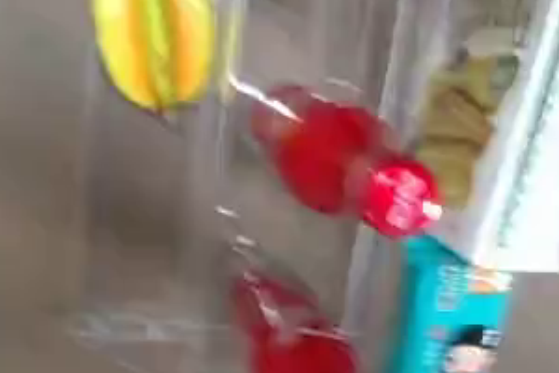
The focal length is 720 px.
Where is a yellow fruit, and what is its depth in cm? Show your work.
Location: (151, 4)
Opposite edges: (99, 42), (211, 0)
Size in pixels = √((211 - 99)² + (42 - 0)²) = 120 px
Real size ≈ 7.0 cm
Distance from the camera = focal length × real size / size in pixels = 720 × 7.0 / 120 = 42.0 cm
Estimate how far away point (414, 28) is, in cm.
33.9
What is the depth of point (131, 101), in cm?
48.1
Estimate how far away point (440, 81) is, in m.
0.324
